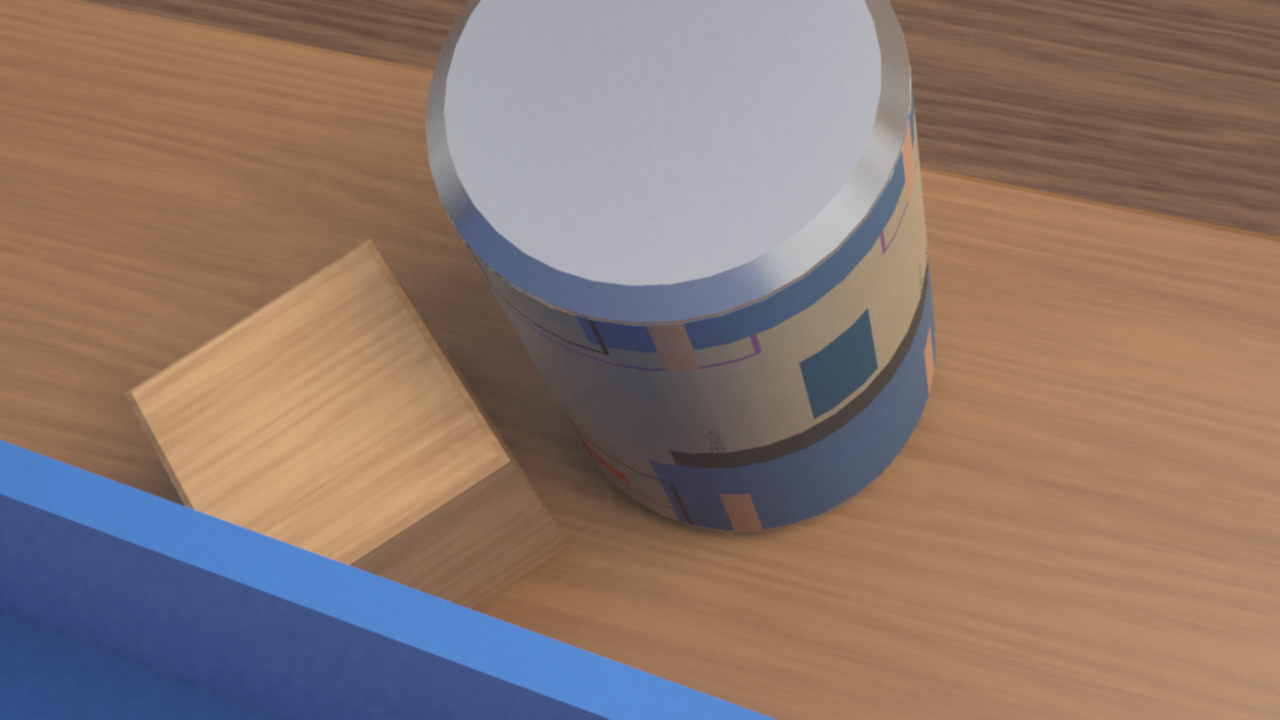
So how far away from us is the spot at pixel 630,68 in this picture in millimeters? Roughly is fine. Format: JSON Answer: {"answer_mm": 299}
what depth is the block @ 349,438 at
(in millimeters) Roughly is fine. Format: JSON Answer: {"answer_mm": 348}
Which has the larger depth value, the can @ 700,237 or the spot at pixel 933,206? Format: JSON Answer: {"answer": "spot at pixel 933,206"}
